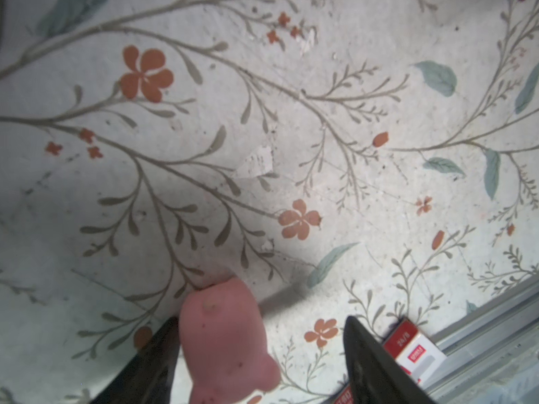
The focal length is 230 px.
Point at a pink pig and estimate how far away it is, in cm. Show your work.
Pixel: (232, 366)
Endpoints: (184, 356), (264, 329)
Apparent size = √((264 - 184)² + (356 - 329)²) = 84 px
True size ≈ 2.8 cm
Depth = focal length · true size / apparent size = 230 · 2.8 / 84 = 7.7 cm
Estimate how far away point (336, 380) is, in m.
0.14
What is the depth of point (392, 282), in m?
0.13
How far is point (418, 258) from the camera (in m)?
0.13
